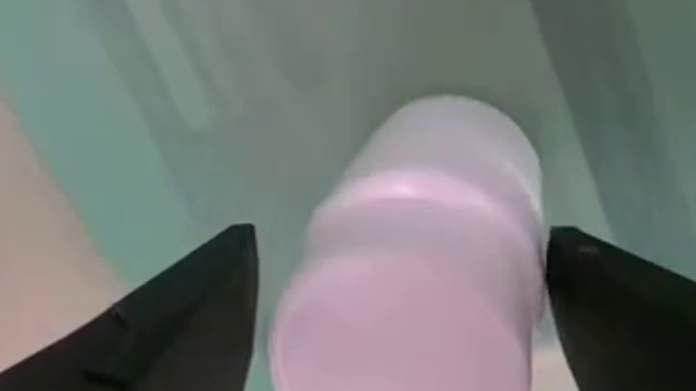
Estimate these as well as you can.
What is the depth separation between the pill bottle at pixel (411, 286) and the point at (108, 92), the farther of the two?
8.4 cm, approximately.
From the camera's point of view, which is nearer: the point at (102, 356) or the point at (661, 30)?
Pretty sure it's the point at (102, 356).
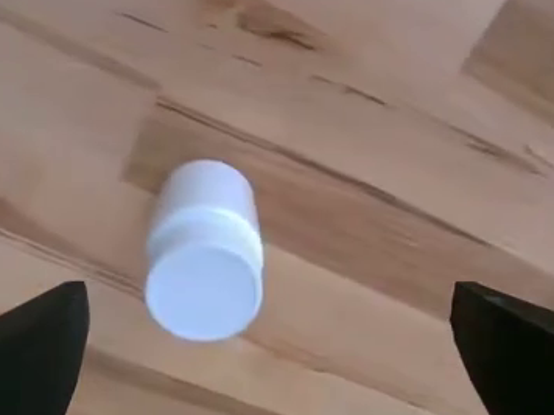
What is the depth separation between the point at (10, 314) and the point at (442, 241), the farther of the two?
15.3 cm, approximately.
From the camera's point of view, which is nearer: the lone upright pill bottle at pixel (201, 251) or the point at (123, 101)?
Pretty sure it's the lone upright pill bottle at pixel (201, 251).
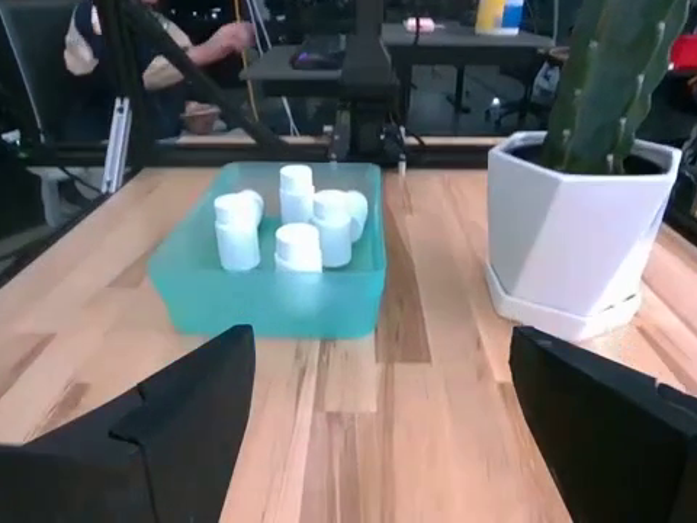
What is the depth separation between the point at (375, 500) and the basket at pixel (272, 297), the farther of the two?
9.6 cm, approximately.
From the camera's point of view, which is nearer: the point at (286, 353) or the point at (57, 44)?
Pretty sure it's the point at (286, 353).
